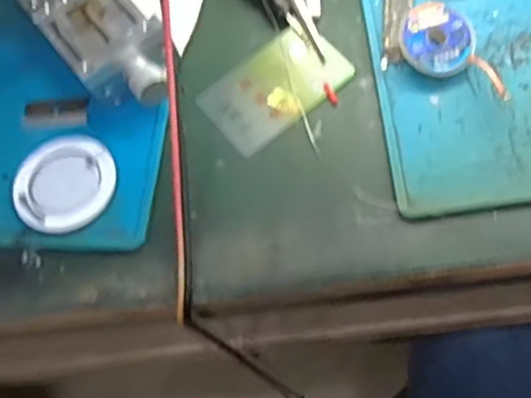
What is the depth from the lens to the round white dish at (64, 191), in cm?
33.1
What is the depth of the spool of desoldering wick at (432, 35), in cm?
34.8
